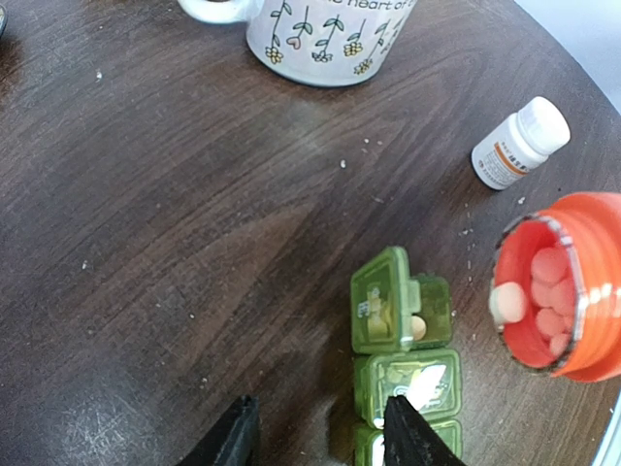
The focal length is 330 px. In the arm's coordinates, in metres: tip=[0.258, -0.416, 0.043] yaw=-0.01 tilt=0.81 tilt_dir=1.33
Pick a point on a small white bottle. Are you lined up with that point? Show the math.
Small white bottle: at (536, 131)
Where the gripper would land if it went straight down: (304, 400)
Gap right in the image ≈ 0.107 m
Gap up in the image ≈ 0.118 m
Image right, in the arm's axes = (cos(yaw), sin(yaw)) = (cos(-0.01), sin(-0.01)) = (1.000, -0.010)
Image up, in the arm's axes = (-sin(yaw), cos(yaw)) = (0.010, 1.000)
Move = gap right * image right + gap up * image up = 0.107 * (1.000, -0.010) + 0.118 * (0.010, 1.000) = (0.108, 0.117) m
Target = tip + move = (0.258, -0.416) + (0.108, 0.117) = (0.366, -0.299) m
Length of the move = sqrt(0.108^2 + 0.117^2) = 0.159 m
Lined up (within 0.02 m)? 0.159 >= 0.02, so no
